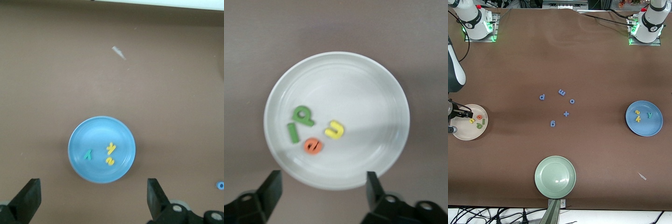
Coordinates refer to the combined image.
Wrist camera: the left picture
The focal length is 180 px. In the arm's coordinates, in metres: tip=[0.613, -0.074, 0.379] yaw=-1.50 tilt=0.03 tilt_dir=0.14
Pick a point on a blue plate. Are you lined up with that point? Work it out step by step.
Blue plate: at (95, 135)
Going straight down, the gripper lands at: (103, 128)
Offset right in the image ≈ -0.024 m
Offset up in the image ≈ -0.021 m
Image right, in the arm's axes = (cos(yaw), sin(yaw)) = (cos(-1.50), sin(-1.50)) = (0.071, -0.997)
Image up, in the arm's axes = (-sin(yaw), cos(yaw)) = (0.997, 0.071)
Move = offset right × image right + offset up × image up = -0.024 × (0.071, -0.997) + (-0.021) × (0.997, 0.071) = (-0.023, 0.022) m
Goal = tip + move = (0.613, -0.074) + (-0.023, 0.022) = (0.590, -0.052) m
Distance to move = √((-0.023)² + 0.022²) = 0.032 m
Lined up (within 0.02 m)? 0.032 ≥ 0.02, so no
